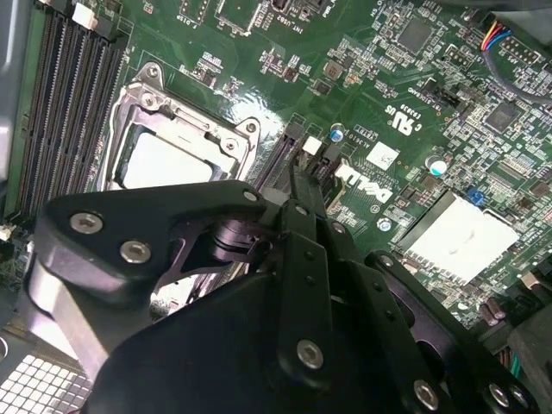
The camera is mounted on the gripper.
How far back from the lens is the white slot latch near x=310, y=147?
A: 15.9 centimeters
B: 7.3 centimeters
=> A: 15.9 centimeters
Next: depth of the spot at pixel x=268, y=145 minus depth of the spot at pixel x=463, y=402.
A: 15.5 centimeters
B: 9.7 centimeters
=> B: 9.7 centimeters
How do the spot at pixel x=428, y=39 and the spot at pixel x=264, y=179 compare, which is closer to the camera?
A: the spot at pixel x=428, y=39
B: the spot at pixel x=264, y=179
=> A: the spot at pixel x=428, y=39
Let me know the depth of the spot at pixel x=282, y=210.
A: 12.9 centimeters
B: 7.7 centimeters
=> A: 12.9 centimeters
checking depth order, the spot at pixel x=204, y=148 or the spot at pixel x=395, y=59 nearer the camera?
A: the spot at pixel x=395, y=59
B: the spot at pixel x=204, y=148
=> A: the spot at pixel x=395, y=59
